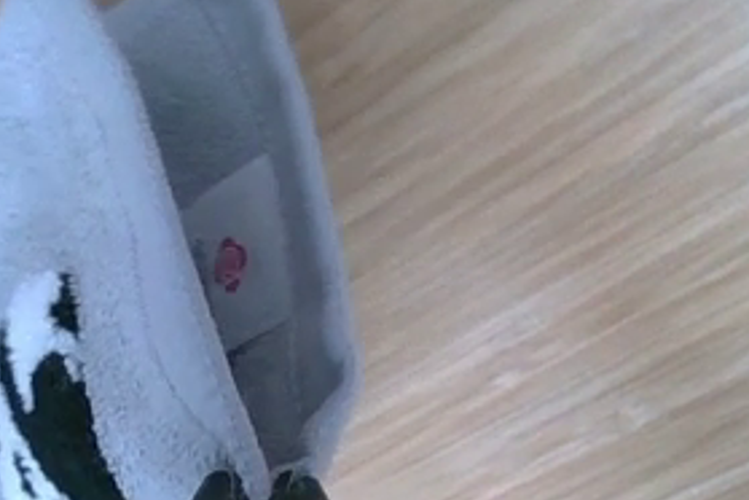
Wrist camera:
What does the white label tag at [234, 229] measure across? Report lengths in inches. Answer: 0.7 in
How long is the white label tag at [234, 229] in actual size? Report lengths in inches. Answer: 1.3 in
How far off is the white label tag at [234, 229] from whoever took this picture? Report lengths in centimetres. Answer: 21.3 cm
